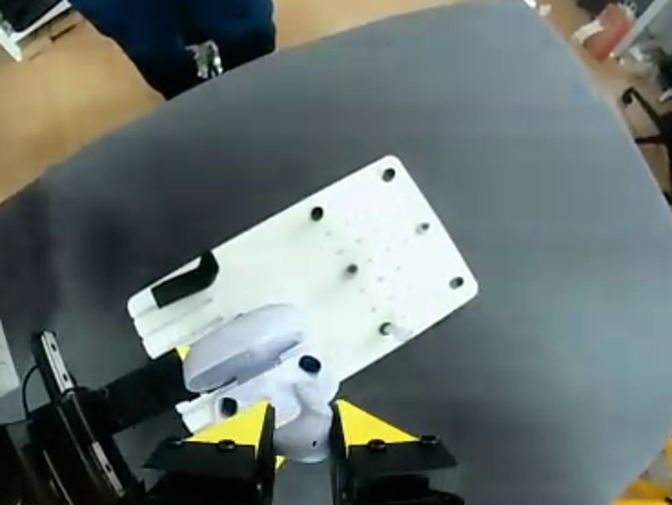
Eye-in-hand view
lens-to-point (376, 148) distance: 383 mm
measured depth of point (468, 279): 352 mm
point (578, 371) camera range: 347 mm
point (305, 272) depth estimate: 343 mm
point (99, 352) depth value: 318 mm
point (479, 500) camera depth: 311 mm
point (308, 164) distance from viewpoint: 374 mm
